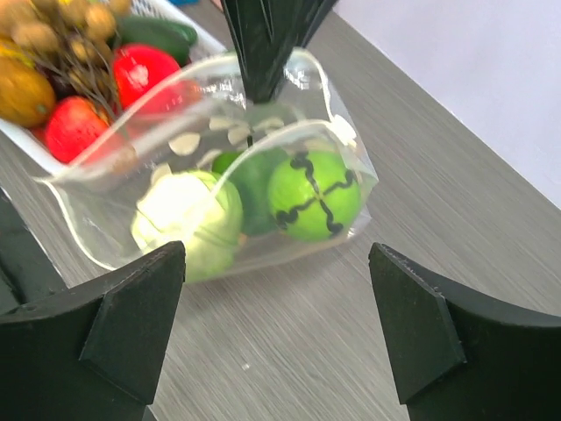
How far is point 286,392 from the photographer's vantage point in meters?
0.368

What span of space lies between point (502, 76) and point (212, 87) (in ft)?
1.883

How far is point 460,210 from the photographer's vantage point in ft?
1.850

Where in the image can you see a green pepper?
(256, 195)

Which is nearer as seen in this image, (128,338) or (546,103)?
(128,338)

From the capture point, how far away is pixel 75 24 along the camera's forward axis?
316mm

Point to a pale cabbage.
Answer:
[187, 215]

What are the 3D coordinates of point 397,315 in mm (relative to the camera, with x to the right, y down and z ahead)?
(38, 35, 113)

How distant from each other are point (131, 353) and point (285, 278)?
33.7 cm

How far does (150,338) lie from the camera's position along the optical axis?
11.2 cm

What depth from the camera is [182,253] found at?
149mm

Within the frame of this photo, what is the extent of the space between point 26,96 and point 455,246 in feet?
1.840

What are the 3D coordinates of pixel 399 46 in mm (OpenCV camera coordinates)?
(240, -335, 694)

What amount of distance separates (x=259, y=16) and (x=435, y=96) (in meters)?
0.605

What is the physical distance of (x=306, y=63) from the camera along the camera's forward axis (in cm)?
21.1

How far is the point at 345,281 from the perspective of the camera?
0.449 m

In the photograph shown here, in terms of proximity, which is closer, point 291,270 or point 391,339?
point 391,339

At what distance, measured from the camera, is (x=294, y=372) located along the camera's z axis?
0.379m

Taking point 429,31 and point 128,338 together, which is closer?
point 128,338
